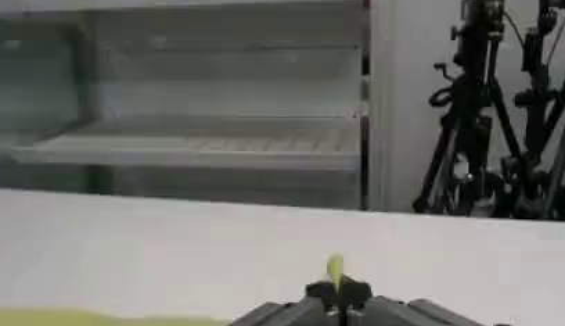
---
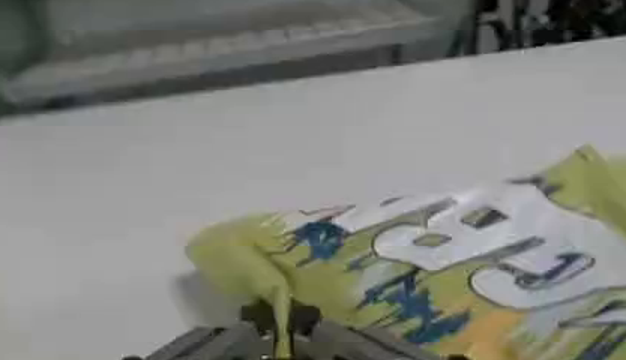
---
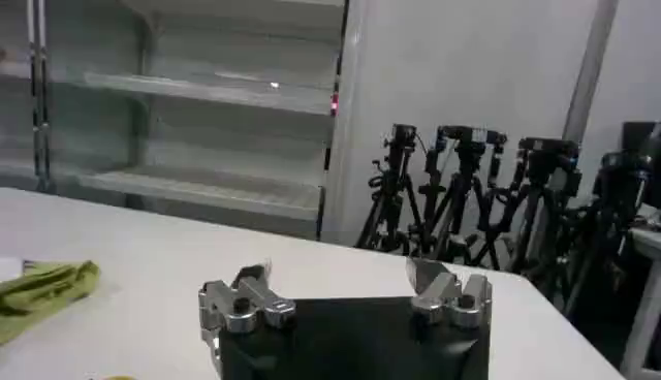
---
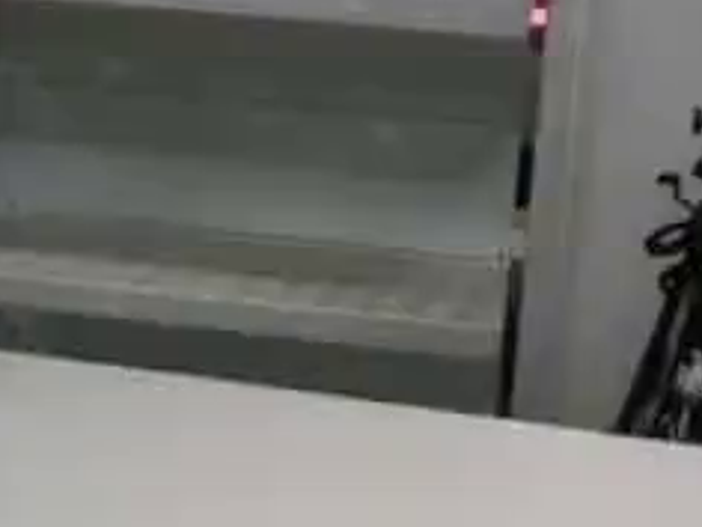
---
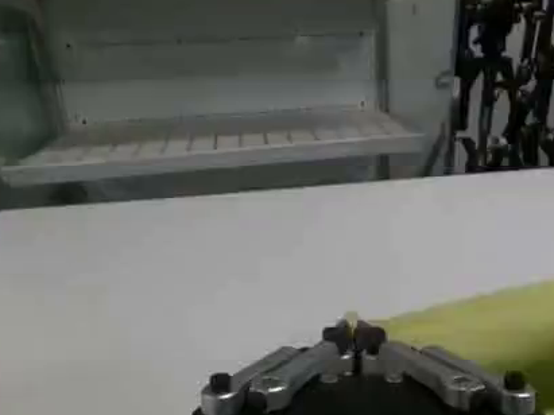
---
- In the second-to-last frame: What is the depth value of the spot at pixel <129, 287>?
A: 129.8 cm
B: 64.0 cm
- A: 129.8 cm
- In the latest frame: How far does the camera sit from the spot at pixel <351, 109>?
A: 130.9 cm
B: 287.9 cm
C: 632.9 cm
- A: 130.9 cm
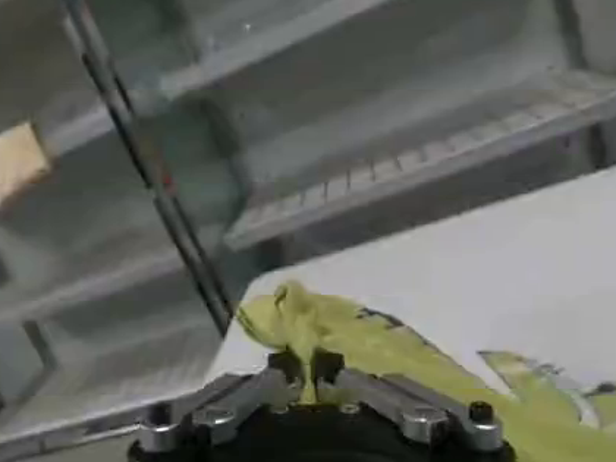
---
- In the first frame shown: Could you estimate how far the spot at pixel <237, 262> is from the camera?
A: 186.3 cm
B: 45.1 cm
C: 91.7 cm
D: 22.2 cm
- B: 45.1 cm
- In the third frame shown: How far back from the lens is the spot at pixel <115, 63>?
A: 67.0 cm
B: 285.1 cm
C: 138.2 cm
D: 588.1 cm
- C: 138.2 cm
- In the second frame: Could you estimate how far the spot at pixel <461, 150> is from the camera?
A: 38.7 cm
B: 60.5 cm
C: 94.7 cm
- A: 38.7 cm
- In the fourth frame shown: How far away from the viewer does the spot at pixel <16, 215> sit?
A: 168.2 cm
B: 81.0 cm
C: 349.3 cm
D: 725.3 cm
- A: 168.2 cm
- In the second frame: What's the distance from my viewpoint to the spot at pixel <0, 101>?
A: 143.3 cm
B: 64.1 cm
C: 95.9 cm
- C: 95.9 cm
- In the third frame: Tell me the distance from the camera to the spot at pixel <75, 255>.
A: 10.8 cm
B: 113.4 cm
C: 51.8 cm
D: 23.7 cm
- C: 51.8 cm
